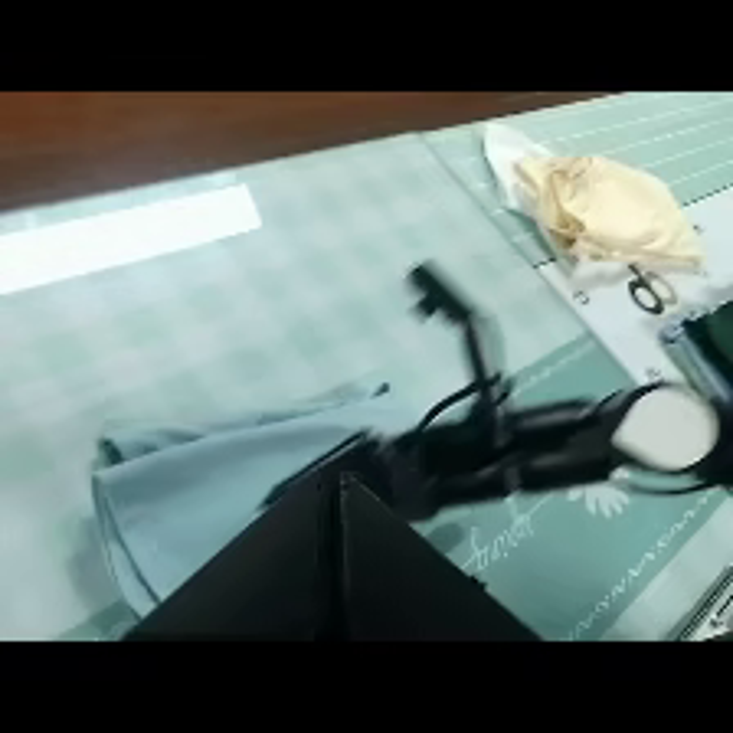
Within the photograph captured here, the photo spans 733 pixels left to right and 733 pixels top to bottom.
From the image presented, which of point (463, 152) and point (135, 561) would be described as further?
point (463, 152)

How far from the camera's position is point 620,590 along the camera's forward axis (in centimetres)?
78.4

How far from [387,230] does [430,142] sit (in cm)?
22.2

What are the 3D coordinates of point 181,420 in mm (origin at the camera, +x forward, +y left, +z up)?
(676, 137, -35)

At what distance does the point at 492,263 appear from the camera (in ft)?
3.262

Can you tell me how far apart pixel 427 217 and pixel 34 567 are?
0.638 metres

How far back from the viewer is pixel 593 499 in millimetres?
840

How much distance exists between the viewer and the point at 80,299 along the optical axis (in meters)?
0.700

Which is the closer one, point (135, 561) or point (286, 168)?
point (135, 561)

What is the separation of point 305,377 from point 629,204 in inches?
24.40

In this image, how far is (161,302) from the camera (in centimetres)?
73.7

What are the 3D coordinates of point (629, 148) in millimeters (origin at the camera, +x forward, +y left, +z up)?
(1339, -491, 393)

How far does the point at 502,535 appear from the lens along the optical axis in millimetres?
760

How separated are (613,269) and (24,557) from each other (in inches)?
34.04

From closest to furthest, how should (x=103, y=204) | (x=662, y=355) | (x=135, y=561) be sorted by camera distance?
(x=135, y=561)
(x=103, y=204)
(x=662, y=355)

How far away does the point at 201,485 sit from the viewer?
64.9 centimetres

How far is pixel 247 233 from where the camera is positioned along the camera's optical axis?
83.6cm

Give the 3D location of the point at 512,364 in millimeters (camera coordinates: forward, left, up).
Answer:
(902, -195, 17)

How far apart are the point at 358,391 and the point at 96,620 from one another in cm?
33.4

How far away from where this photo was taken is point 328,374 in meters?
0.775

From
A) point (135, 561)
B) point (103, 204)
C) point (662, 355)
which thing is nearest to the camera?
point (135, 561)

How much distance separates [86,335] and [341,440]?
24.7 cm

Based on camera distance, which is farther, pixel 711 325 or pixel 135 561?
pixel 711 325
